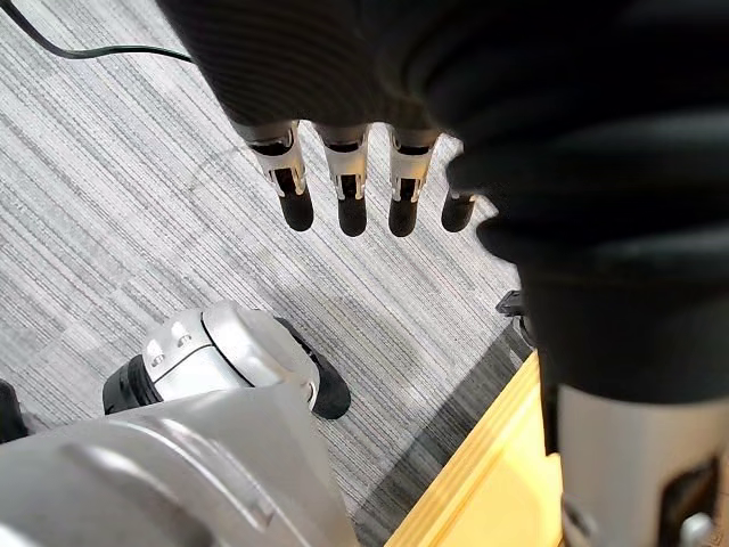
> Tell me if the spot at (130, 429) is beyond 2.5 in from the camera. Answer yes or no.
yes
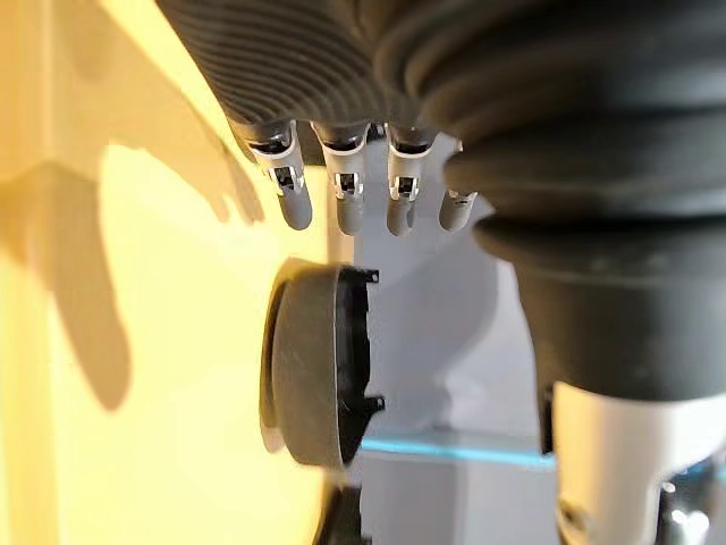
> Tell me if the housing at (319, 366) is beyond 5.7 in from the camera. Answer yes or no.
yes
